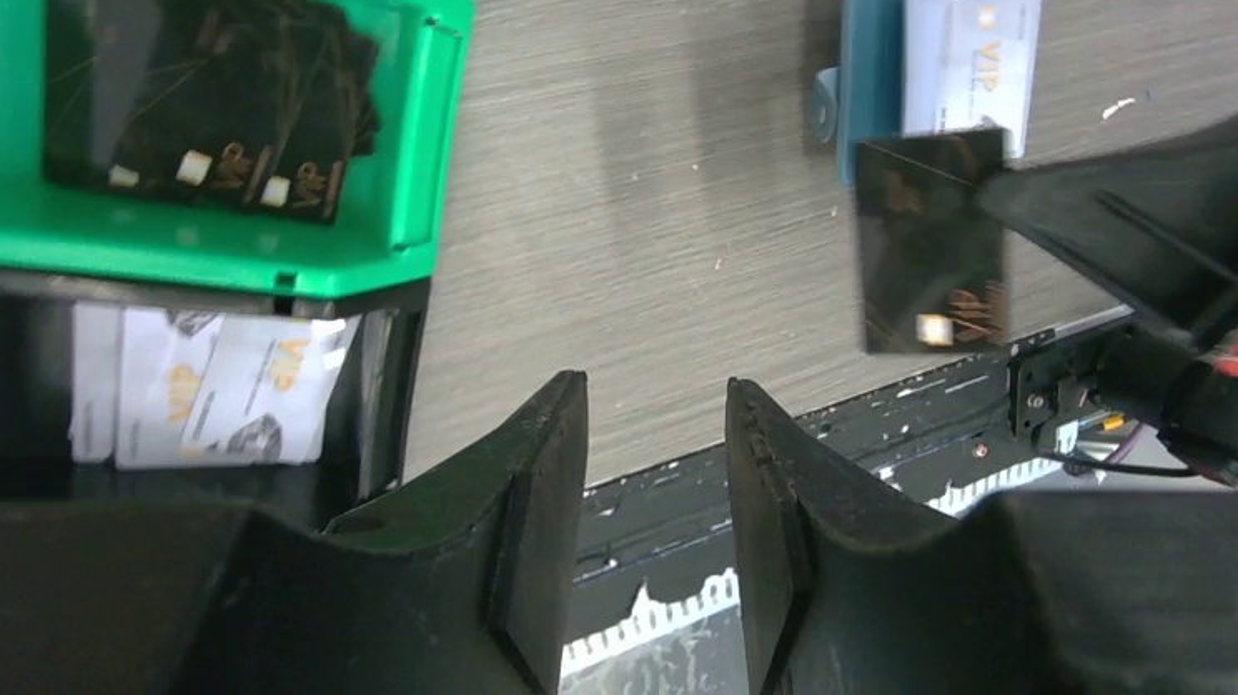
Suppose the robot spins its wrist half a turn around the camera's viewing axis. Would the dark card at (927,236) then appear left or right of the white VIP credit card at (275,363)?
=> Left
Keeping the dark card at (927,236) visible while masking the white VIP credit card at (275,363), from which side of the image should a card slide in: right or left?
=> Left
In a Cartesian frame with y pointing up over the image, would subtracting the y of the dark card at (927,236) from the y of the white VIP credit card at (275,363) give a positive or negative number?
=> Negative
